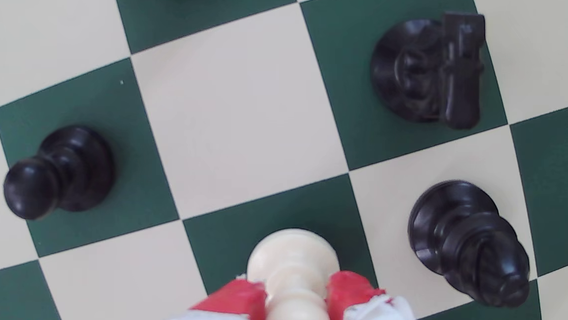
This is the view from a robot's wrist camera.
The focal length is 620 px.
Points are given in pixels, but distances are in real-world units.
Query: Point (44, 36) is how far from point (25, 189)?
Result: About 4.2 centimetres.
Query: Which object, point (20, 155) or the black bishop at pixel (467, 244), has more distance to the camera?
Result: Point (20, 155).
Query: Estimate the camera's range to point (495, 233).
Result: About 9.7 centimetres.
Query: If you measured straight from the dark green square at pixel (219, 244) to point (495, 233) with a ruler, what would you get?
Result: About 6.1 centimetres.
